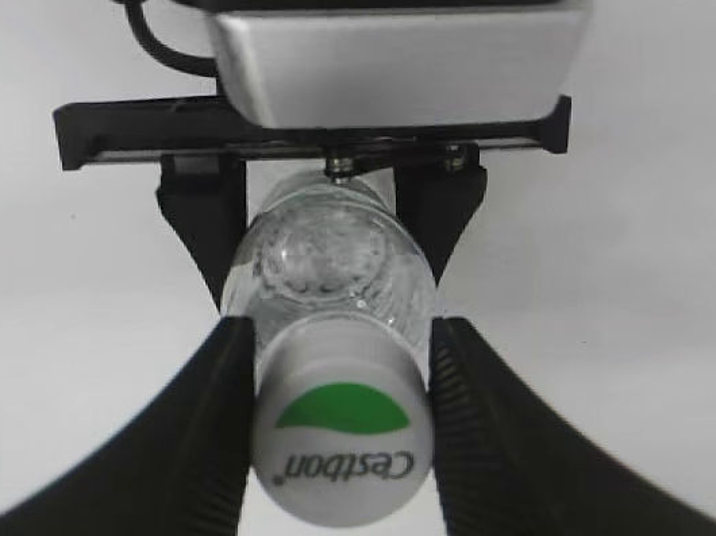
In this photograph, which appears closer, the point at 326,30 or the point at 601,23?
the point at 326,30

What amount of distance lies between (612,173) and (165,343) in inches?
8.05

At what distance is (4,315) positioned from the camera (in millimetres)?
286

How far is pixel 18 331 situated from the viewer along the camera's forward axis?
0.940 feet

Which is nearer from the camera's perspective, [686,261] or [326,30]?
[326,30]

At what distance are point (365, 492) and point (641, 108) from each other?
0.233m

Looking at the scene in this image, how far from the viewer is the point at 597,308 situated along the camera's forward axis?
0.289 metres

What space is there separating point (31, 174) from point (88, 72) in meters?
0.050

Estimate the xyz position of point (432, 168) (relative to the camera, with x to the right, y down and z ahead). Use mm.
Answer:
(23, -31, 205)

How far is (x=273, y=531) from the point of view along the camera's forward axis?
0.977 feet

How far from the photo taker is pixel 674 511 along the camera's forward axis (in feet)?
0.221

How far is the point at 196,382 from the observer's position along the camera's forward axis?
3.70 inches

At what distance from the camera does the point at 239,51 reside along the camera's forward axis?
0.385ft

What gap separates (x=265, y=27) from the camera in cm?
11.5

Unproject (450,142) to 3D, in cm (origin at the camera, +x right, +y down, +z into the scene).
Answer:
(2.9, -3.9, 20.4)

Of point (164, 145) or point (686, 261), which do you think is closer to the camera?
point (164, 145)

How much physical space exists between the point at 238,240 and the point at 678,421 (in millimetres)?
211

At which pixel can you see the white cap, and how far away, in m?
(343, 451), 0.104 m
